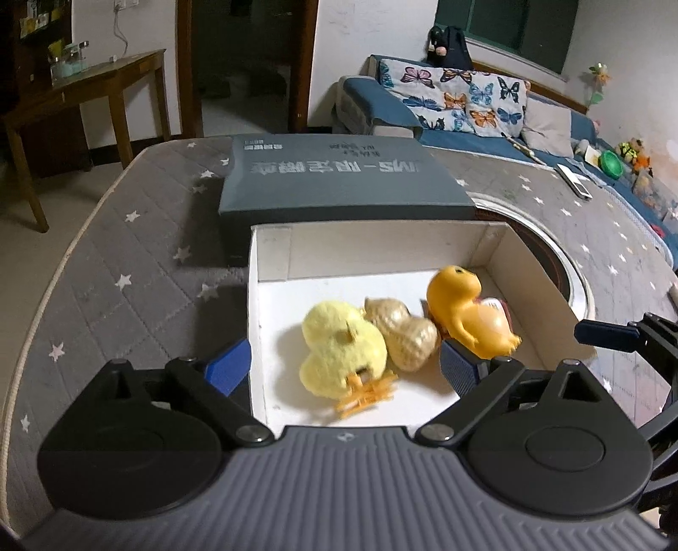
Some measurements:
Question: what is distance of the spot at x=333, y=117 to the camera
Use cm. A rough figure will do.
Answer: The spot at x=333, y=117 sits about 184 centimeters away.

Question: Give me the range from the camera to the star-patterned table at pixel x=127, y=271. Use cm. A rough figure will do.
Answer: Maybe 30 centimeters.

